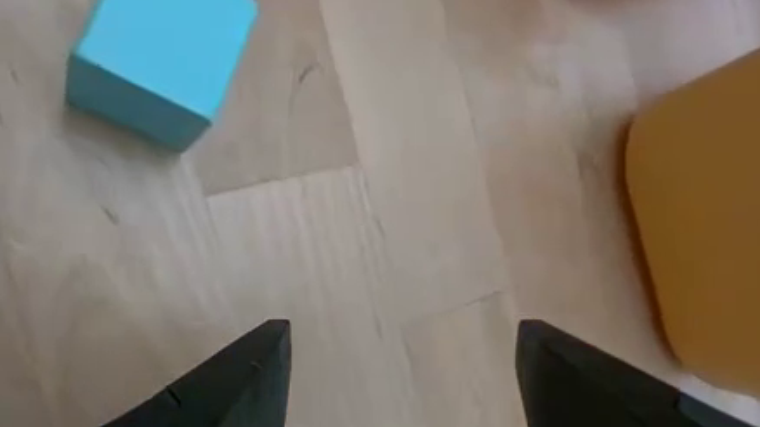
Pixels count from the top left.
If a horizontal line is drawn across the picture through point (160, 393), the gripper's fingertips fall above it.
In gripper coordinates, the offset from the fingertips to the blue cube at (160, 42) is 1.9 in to the left, 2.1 in up and 0.9 in forward.
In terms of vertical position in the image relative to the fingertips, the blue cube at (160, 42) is further up.
